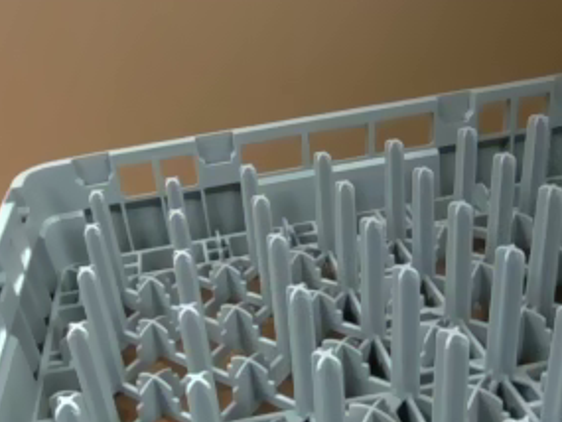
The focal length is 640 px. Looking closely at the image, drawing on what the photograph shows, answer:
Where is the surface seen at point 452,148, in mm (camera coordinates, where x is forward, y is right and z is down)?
(494, 127, -46)

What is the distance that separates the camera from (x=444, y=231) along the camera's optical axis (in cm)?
46.8

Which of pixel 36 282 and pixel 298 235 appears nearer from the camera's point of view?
pixel 36 282

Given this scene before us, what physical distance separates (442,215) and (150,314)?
0.23 m

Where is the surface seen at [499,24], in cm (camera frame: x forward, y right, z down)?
(61.1, 19.9, -17.1)

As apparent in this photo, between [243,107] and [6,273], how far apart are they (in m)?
0.31

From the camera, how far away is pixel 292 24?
0.59 meters

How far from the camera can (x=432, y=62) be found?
618 mm

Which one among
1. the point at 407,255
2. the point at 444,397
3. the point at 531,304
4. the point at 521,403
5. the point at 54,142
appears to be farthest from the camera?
the point at 54,142

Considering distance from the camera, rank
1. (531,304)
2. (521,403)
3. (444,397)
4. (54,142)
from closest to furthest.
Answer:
(444,397)
(521,403)
(531,304)
(54,142)

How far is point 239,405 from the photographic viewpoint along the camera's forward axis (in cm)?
34.3

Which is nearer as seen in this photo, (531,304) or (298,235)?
(531,304)

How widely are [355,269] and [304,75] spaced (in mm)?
244

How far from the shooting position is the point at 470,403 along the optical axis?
0.994 ft

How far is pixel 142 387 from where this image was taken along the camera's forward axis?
0.34 m

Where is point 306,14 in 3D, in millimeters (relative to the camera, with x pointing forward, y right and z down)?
(584, 22, -176)

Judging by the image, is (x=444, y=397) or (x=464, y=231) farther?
(x=464, y=231)

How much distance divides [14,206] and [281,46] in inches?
11.55

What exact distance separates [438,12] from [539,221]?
276 mm

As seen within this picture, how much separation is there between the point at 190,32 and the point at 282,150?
0.15m

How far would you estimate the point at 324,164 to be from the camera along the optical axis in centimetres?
46.0

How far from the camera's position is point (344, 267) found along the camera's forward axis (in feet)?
1.41

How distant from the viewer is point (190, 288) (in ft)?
1.44
